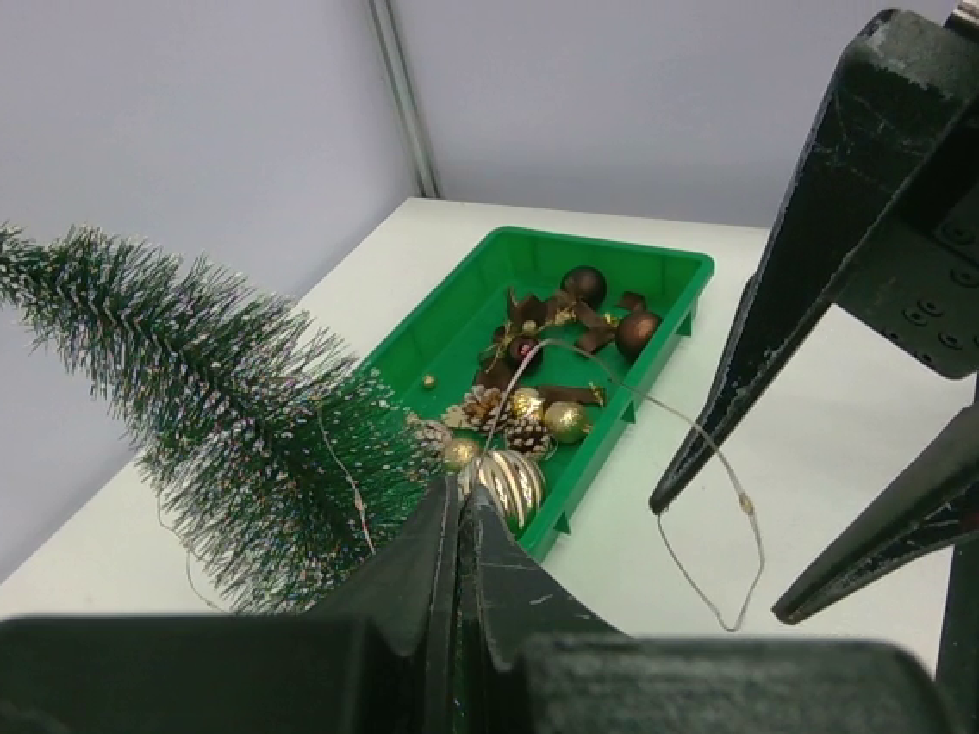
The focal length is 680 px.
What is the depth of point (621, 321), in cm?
63.3
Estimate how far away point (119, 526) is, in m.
0.636
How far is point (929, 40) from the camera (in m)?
0.109
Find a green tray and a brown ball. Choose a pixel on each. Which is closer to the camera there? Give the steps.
Green tray: at (438, 340), depth ≈ 70.0 cm
Brown ball: at (638, 328), depth ≈ 61.3 cm
Comparison: 61.3 < 70.0
Closer: brown ball
